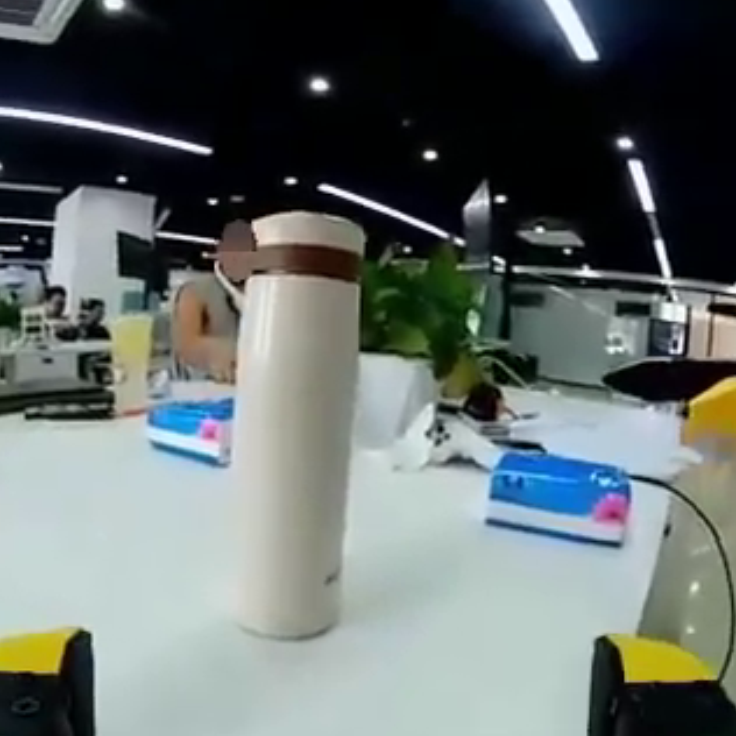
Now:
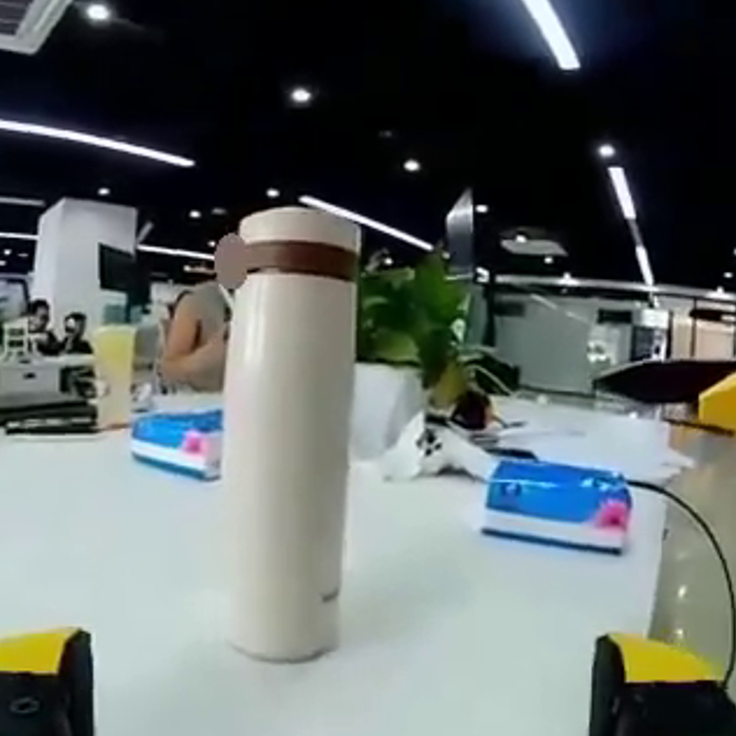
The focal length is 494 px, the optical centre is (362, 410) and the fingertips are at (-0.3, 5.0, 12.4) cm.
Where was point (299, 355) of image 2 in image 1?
[304, 354]
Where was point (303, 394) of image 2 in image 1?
[308, 392]
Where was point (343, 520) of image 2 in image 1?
[344, 508]
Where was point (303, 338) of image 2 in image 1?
[309, 338]
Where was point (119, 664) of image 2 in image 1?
[131, 645]
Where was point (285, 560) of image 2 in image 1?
[290, 546]
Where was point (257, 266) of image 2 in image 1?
[264, 267]
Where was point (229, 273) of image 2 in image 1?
[236, 267]
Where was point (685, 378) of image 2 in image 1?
[691, 377]
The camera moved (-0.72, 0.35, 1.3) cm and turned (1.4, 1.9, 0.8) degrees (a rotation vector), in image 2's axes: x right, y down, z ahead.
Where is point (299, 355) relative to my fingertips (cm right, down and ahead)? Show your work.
In image 1: (304, 354)
Lens distortion: small
With the camera's turn undone = (304, 354) rotated by (-1.4, -1.9, -0.8) degrees = (287, 367)
Disparity in x = 287 − 299 = -12 px
Pixels from centre = 287 − 362 = -75 px
Depth = (focal length × move right − pixels from centre × move ahead) / disparity = (494 × (-0.72) − (-75) × 1.3) / (-12) = (-355.68 − (-97.5)) / (-12) = -258.18 / (-12) = 21.5 cm
Right of the camera = (x − centre x) × depth / focal length = (299 − 362) × 21.5 / 494 = -2.7 cm
Down from the camera = (y − centre y) × depth / focal length = (355 − 410) × 21.5 / 494 = -2.4 cm
Offset = (right, down, depth) − fingertips = (-2.7, -2.4, 21.5) − (-0.3, 5.0, 12.4) = (-2.4, -7.4, 9.1) cm
Between the fingers? no
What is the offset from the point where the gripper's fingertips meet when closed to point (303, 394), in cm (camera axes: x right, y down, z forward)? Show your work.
In image 1: (308, 392)
Lens distortion: small
With the camera's turn undone = (308, 392) rotated by (-1.4, -1.9, -0.8) degrees = (291, 405)
Disparity in x = 291 − 303 = -12 px
Pixels from centre = 291 − 362 = -71 px
Depth = (focal length × move right − pixels from centre × move ahead) / disparity = (494 × (-0.72) − (-71) × 1.3) / (-12) = (-355.68 − (-92.3)) / (-12) = -263.38 / (-12) = 21.9 cm
Right of the camera = (x − centre x) × depth / focal length = (303 − 362) × 21.9 / 494 = -2.6 cm
Down from the camera = (y − centre y) × depth / focal length = (394 − 410) × 21.9 / 494 = -0.7 cm
Offset = (right, down, depth) − fingertips = (-2.6, -0.7, 21.9) − (-0.3, 5.0, 12.4) = (-2.3, -5.7, 9.5) cm
Between the fingers? no
